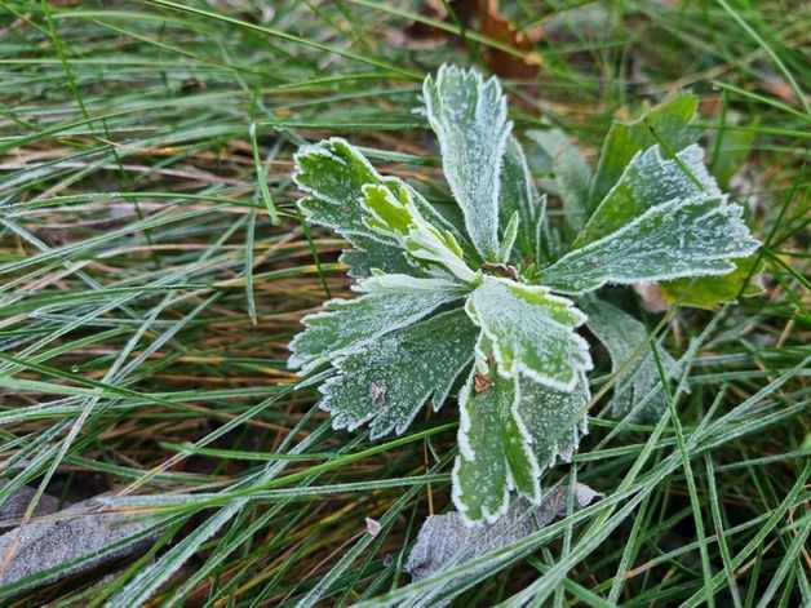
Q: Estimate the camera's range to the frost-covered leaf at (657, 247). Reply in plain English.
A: I'd say 0.305 m.
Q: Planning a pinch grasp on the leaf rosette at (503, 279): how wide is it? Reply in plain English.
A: I'd say 0.114 m.
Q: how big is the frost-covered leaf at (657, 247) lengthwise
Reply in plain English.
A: 0.053 m, roughly.
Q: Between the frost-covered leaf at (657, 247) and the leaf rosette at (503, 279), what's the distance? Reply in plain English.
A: About 0.042 m, straight-line.
